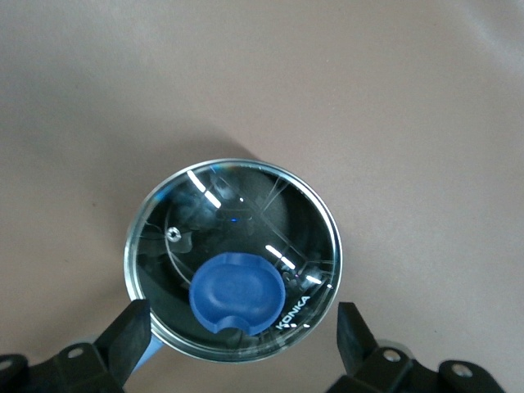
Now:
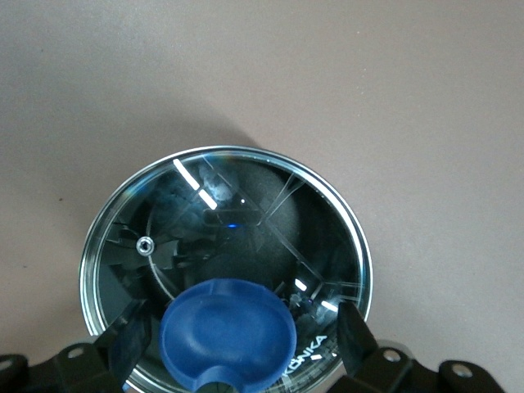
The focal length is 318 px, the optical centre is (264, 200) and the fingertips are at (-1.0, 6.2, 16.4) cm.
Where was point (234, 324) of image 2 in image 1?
[241, 285]
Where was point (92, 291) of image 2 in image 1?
[133, 273]
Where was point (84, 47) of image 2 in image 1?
[109, 83]
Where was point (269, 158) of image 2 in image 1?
[261, 166]
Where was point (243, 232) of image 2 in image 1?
[242, 225]
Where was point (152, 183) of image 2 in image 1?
[175, 189]
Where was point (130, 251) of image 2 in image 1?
[153, 242]
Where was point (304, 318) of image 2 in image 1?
[292, 283]
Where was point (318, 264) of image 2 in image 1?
[303, 247]
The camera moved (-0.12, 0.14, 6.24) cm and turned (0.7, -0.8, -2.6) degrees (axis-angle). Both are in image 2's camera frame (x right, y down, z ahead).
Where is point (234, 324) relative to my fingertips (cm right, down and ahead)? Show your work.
Match in image 1: (241, 285)
Lens distortion: small
Without the rotation = (241, 285) rotated by (-0.7, 0.8, 2.6) degrees = (241, 288)
Shift in y = 288 − 324 = -36 px
Pixels from centre = 288 − 200 = 88 px
Depth = (focal length × move down − pixels from centre × move ahead) / shift = (318 × 0.14 − 88 × 6.24) / (-36) = (44.52 − 549.12) / (-36) = -504.6 / (-36) = 14.0 cm
Right of the camera = (x − centre x) × depth / focal length = (234 − 264) × 14.0 / 318 = -1.3 cm
Down from the camera = (y − centre y) × depth / focal length = (324 − 200) × 14.0 / 318 = 5.5 cm
From the fingertips = (right, down, depth) − fingertips = (-1.3, 5.5, 14.0) − (-1.0, 6.2, 16.4) = (-0.3, -0.7, -2.4) cm
Between the fingers? yes
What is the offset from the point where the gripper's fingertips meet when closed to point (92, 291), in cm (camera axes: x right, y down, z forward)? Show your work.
Match in image 1: (133, 273)
Lens distortion: small
Without the rotation = (133, 273) rotated by (-0.7, 0.8, 2.6) degrees = (135, 271)
Shift in x = 135 − 92 = 43 px
Pixels from centre = 135 − 264 = -129 px
Depth = (focal length × move right − pixels from centre × move ahead) / shift = (318 × (-0.12) − (-129) × 6.24) / 43 = (-38.16 − (-804.96)) / 43 = 766.8 / 43 = 17.8 cm
Right of the camera = (x − centre x) × depth / focal length = (92 − 264) × 17.8 / 318 = -9.6 cm
Down from the camera = (y − centre y) × depth / focal length = (291 − 200) × 17.8 / 318 = 5.1 cm
From the fingertips = (right, down, depth) − fingertips = (-9.6, 5.1, 17.8) − (-1.0, 6.2, 16.4) = (-8.6, -1.1, 1.4) cm
Between the fingers? no
